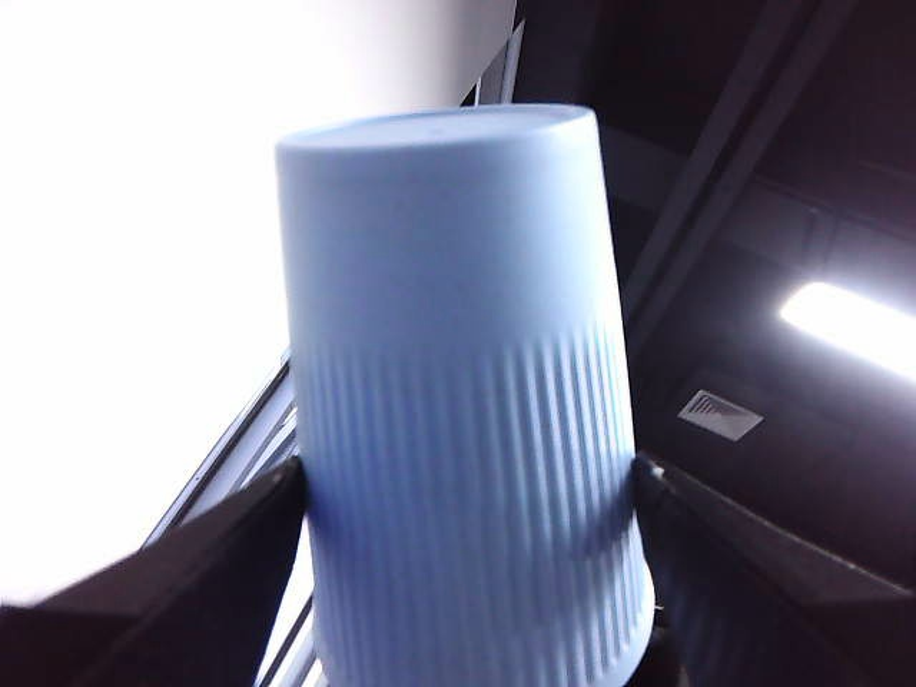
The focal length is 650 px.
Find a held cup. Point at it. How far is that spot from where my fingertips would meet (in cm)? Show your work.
Where the fingertips would meet: at (468, 475), depth ≈ 13.3 cm
Held cup: at (451, 329), depth ≈ 9.9 cm
Ahead = object depth − fingertip depth = 9.9 − 13.3 = -3.4 cm
Right of the fingertips ≈ -0.3 cm
Down from the fingertips ≈ -2.9 cm
Total distance = √(ahead² + right² + down²) = √((-3.4)² + (-0.3)² + (-2.9)²) = 4.5 cm
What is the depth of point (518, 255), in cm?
9.9
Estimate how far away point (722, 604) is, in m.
0.095
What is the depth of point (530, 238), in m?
0.099
